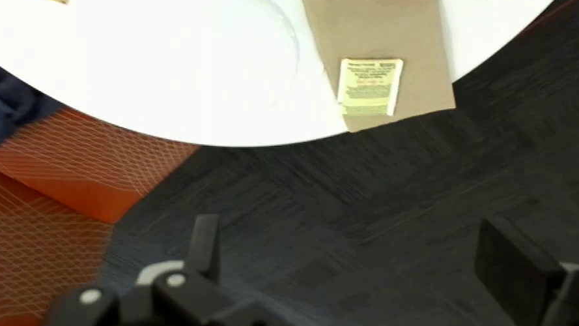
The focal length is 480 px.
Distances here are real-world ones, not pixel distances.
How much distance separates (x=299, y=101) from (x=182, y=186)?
1.30m

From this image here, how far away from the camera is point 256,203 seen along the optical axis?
177.5 centimetres

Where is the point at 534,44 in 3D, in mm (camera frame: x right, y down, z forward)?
(643, -313, 1325)

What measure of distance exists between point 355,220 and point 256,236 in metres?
0.40

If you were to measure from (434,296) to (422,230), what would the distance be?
0.49 m

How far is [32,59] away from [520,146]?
1.48 meters

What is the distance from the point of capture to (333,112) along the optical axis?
1.626 ft

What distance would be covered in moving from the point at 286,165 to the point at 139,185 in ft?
2.71

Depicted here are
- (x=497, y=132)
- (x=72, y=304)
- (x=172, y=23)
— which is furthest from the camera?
(x=497, y=132)

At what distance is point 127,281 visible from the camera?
2164mm

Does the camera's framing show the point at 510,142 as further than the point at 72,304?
Yes

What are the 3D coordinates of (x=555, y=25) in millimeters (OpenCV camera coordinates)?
(679, -352, 1290)

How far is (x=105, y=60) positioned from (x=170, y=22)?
80 mm

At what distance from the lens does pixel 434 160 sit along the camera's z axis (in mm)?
1615

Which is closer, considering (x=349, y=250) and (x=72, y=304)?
(x=72, y=304)

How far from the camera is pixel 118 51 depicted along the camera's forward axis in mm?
442

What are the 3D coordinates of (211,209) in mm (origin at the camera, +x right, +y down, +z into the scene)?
(-300, 178, 1803)

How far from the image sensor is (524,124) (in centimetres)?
150.9

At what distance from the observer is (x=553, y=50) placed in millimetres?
1336

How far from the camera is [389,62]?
0.45 m

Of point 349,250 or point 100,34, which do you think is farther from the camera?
point 349,250

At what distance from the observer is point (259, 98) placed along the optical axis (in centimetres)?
47.9

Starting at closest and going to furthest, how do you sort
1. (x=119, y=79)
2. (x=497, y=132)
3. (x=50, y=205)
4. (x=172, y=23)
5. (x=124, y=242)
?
(x=172, y=23), (x=119, y=79), (x=50, y=205), (x=497, y=132), (x=124, y=242)
